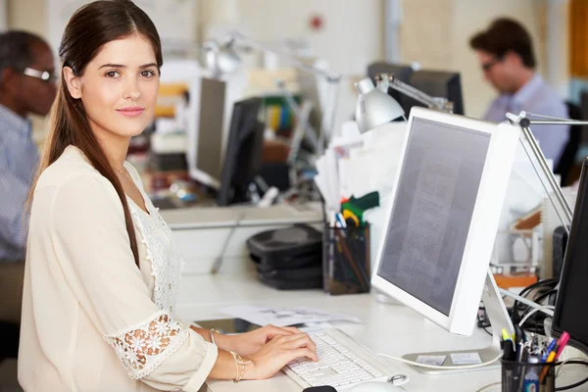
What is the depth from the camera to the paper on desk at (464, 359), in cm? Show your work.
Opposite edges: (450, 359), (480, 357)
Real size across the line of sight ~ 5.2 cm
Apparent size = sqrt((480 - 450)**2 + (359 - 357)**2) = 30 px
Focal length ~ 1310 px
Distance from the camera = focal length * real size / apparent size = 1310 * 5.2 / 30 = 227.1 cm
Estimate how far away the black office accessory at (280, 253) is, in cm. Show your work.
Opposite edges: (246, 248), (322, 248)
Real size across the line of sight ~ 16.6 cm
Apparent size = 322 - 246 = 76 px
Distance from the camera = focal length * real size / apparent size = 1310 * 16.6 / 76 = 286.1 cm
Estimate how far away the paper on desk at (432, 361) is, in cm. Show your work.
Opposite edges: (415, 360), (444, 360)
Real size across the line of sight ~ 5.1 cm
Apparent size = 444 - 415 = 29 px
Distance from the camera = focal length * real size / apparent size = 1310 * 5.1 / 29 = 230.4 cm
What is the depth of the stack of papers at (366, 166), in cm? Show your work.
Opposite edges: (315, 163), (398, 163)
Real size across the line of sight ~ 17.9 cm
Apparent size = 398 - 315 = 83 px
Distance from the camera = focal length * real size / apparent size = 1310 * 17.9 / 83 = 282.5 cm
